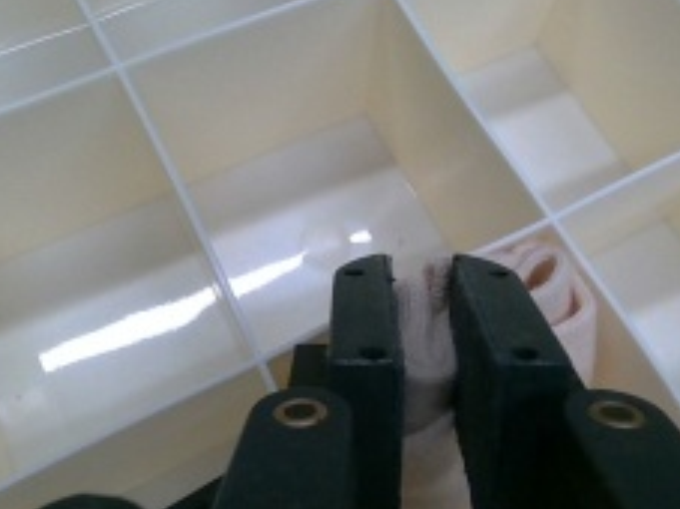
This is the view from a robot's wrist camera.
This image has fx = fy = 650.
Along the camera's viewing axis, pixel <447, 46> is 16.9 cm out.
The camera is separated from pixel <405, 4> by 13.3 cm.
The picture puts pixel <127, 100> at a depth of 12.8 cm.
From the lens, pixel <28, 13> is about 17.3 cm away.
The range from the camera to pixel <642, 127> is 16.4 cm.
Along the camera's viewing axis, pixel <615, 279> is 16.2 cm out.
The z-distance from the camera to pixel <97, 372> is 14.7 cm.
